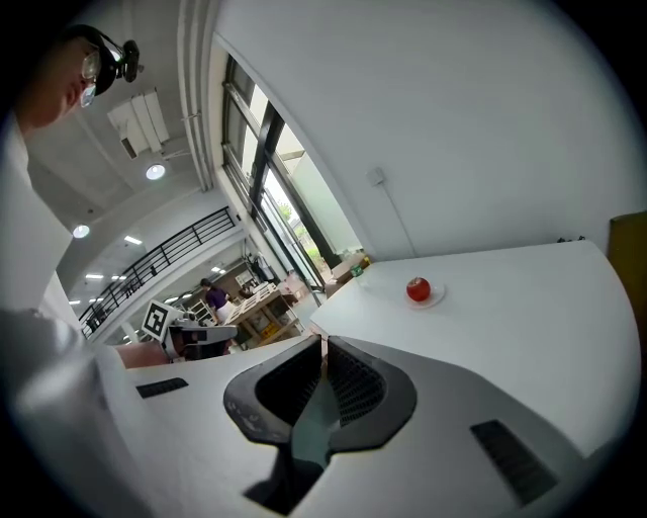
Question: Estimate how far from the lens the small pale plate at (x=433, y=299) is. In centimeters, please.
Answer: About 40.7 cm

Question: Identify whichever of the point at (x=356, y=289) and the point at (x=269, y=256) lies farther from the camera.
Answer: The point at (x=269, y=256)

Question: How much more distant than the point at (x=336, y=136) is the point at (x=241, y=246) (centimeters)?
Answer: About 363.4 cm

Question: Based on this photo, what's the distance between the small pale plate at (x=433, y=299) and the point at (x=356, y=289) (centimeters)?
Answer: About 44.6 cm

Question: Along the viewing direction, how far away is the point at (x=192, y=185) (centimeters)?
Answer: About 370.9 cm

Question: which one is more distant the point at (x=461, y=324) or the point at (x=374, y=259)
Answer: The point at (x=374, y=259)

